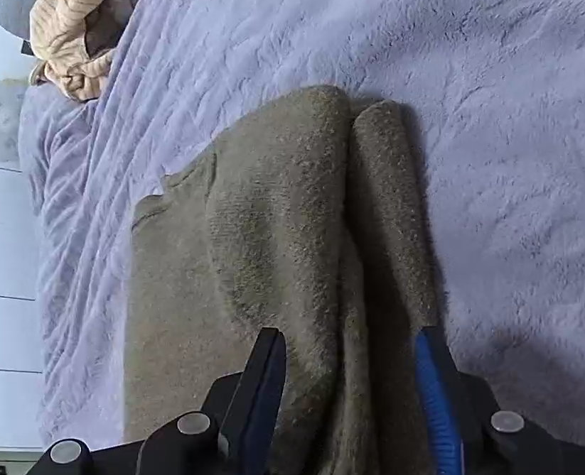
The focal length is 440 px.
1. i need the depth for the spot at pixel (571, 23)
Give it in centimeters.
11.1 centimeters
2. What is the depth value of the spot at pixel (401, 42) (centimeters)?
17.7 centimeters
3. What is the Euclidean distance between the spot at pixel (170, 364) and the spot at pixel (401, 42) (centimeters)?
20.8 centimeters
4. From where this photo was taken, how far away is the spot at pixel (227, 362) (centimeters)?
19.7 centimeters
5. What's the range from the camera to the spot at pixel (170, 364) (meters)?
0.239 meters
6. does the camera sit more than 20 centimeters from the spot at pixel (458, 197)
no
